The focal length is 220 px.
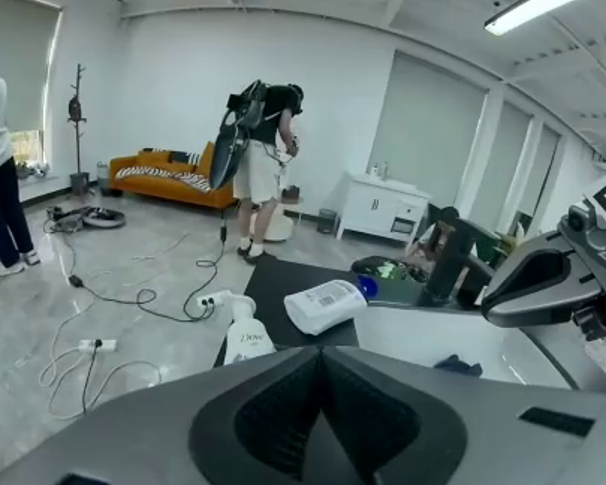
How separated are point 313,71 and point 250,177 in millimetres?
1986

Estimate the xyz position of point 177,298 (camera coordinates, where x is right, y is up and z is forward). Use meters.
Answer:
(-0.805, -0.360, 1.336)

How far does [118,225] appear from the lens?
1.978 metres

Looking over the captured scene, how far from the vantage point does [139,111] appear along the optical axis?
268.6cm

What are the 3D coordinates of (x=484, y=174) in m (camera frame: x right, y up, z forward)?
(2.827, 1.066, 2.861)

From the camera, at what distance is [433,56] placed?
2257 mm

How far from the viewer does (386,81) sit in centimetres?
246.6

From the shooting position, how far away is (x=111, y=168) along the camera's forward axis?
2429 millimetres

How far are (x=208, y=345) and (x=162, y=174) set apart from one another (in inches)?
96.11

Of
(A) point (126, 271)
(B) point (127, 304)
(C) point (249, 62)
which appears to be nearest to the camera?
(B) point (127, 304)

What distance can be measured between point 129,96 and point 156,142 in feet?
2.923

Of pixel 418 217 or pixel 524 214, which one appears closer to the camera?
pixel 418 217

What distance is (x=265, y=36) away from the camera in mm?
2313

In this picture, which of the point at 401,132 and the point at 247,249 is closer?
the point at 247,249

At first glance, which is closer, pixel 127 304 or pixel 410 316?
pixel 410 316

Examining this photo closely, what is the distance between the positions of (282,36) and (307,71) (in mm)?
597

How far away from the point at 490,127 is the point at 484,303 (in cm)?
393.0

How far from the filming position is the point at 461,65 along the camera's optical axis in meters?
2.250

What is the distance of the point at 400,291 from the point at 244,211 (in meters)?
1.603

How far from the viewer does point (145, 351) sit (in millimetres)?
951

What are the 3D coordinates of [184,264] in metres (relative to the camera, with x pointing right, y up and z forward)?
(-0.934, -0.173, 1.683)

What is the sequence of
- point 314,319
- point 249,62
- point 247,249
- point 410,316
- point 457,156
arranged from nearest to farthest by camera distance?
point 314,319
point 410,316
point 247,249
point 249,62
point 457,156

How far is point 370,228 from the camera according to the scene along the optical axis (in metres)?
2.757
